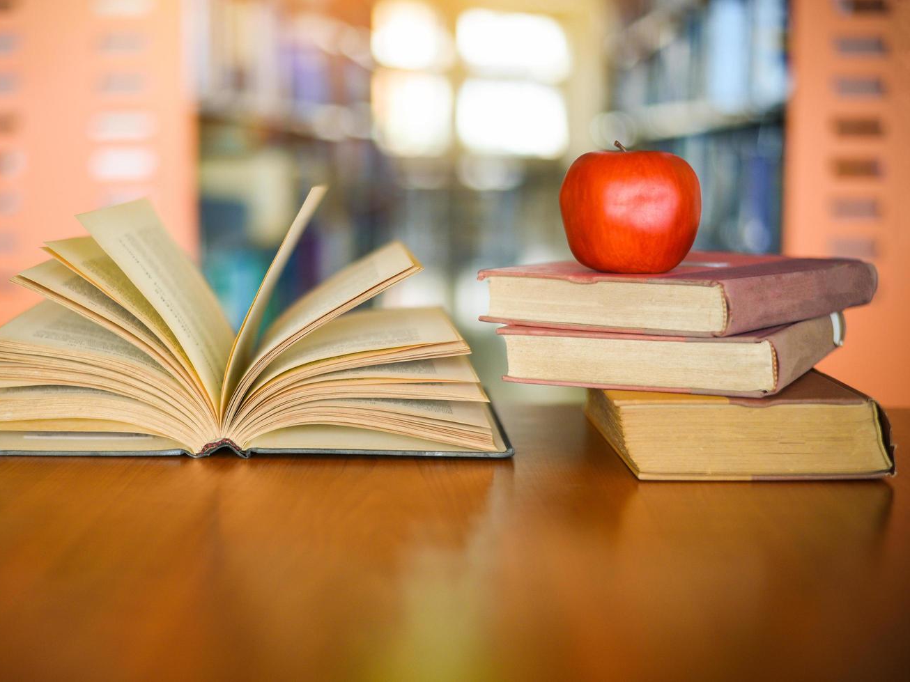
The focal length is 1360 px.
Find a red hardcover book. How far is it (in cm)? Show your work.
Location: (679, 295)
Endpoints: (490, 301), (875, 286)
Apparent span = sqrt((875 - 490)^2 + (301 - 286)^2) = 385 px
Physical span: about 20.1 cm
Depth = focal length * physical span / apparent span = 1360 * 20.1 / 385 = 71.0 cm
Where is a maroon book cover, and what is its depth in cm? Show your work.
Location: (738, 288)
Endpoints: (481, 279), (875, 288)
Apparent span = sqrt((875 - 481)^2 + (288 - 279)^2) = 394 px
Physical span: about 21.0 cm
Depth = focal length * physical span / apparent span = 1360 * 21.0 / 394 = 72.5 cm
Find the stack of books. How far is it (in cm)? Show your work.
Location: (702, 363)
Endpoints: (481, 317), (883, 412)
Apparent span = sqrt((883 - 481)^2 + (412 - 317)^2) = 413 px
Physical span: about 20.9 cm
Depth = focal length * physical span / apparent span = 1360 * 20.9 / 413 = 68.8 cm
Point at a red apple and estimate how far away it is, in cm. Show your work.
Location: (630, 210)
Endpoints: (559, 207), (700, 214)
Apparent span = sqrt((700 - 559)^2 + (214 - 207)^2) = 141 px
Physical span: about 7.6 cm
Depth = focal length * physical span / apparent span = 1360 * 7.6 / 141 = 73.3 cm
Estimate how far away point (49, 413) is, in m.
0.729
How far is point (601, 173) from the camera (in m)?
0.736
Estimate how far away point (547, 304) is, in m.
0.718
